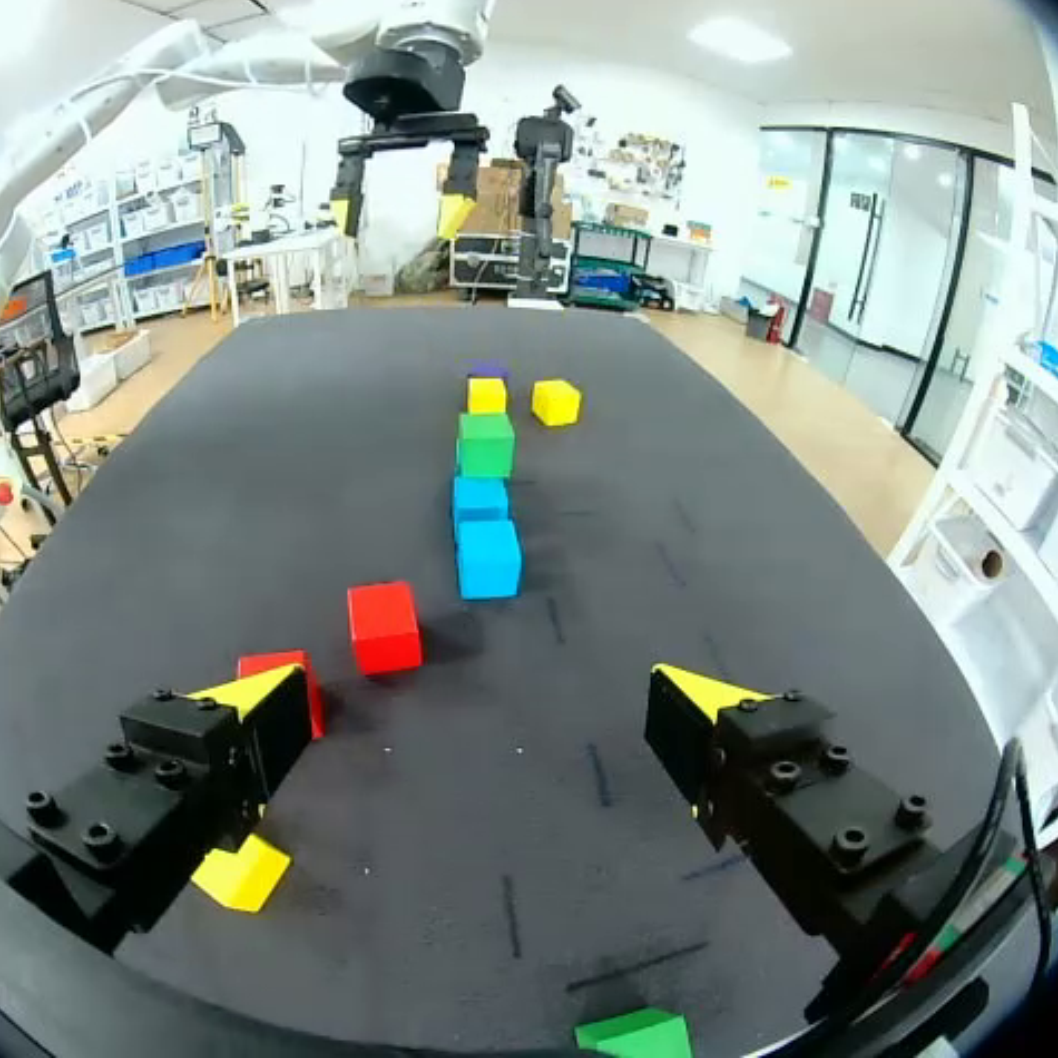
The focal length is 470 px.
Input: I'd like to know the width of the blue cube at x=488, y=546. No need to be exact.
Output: 3 centimetres
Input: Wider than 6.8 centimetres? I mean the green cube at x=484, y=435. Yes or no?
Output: no
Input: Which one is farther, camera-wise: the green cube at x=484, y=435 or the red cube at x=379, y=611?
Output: the green cube
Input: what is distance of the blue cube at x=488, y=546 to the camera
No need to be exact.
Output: 24 centimetres
